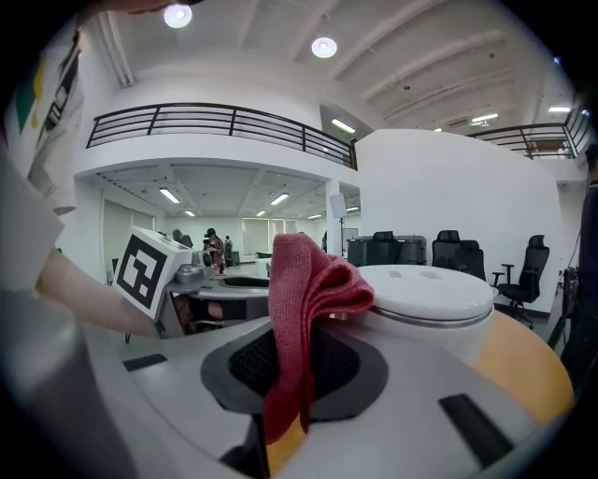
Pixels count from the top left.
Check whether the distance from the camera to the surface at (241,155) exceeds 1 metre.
yes
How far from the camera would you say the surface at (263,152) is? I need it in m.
Close to 2.21 metres.
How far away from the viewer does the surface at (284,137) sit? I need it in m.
2.57 metres or so.
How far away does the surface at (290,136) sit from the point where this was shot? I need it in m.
Maybe 2.62 metres.
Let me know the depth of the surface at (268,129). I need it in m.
About 2.38 metres from the camera.
